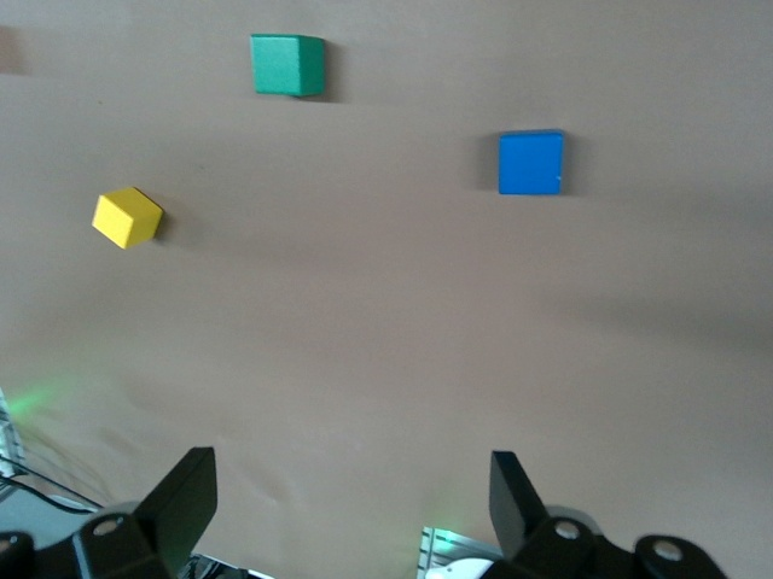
Answer left or right: which side of the hand is the green cube @ (288, 60) on in the photo?
=> left
As seen from the wrist camera, should the blue block @ (529, 153) be pushed left or right so that it lines up with the gripper?
=> left
In the direction the gripper is pointing, would moving 200mm take the fingertips beyond the green cube @ (288, 60)?
=> no
Vertically in the image, from the green cube @ (288, 60) to the blue block @ (529, 153): up or down?
=> down
Would a 400mm advance of the gripper push its fingertips past the spot where they're even with the blue block @ (529, 153)?
=> yes
